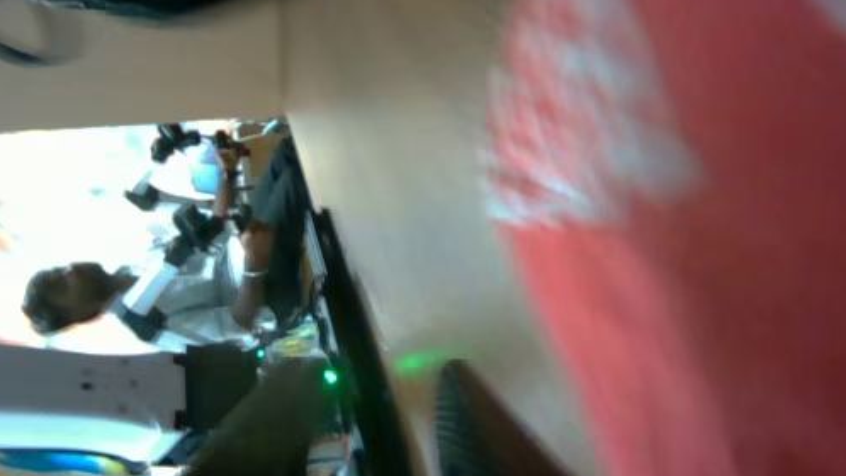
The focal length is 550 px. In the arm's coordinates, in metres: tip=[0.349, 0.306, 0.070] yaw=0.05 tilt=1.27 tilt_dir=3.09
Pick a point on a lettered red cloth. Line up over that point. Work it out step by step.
Lettered red cloth: pixel (704, 157)
Where the gripper would land: (743, 309)
Error right in the picture ≈ -0.017 m
Error up in the picture ≈ 0.029 m
Picture right, in the arm's axes = (cos(yaw), sin(yaw)) = (cos(0.05), sin(0.05)) = (0.999, 0.050)
Picture up, in the arm's axes = (-sin(yaw), cos(yaw)) = (-0.050, 0.999)
Move = error right · picture right + error up · picture up = -0.017 · (0.999, 0.050) + 0.029 · (-0.050, 0.999) = (-0.018, 0.028) m
Goal = tip + move = (0.349, 0.306) + (-0.018, 0.028) = (0.331, 0.334) m
Length of the move = √((-0.018)² + 0.028²) = 0.033 m
Lined up before the move (within 0.02 m)? 0.033 ≥ 0.02, so no
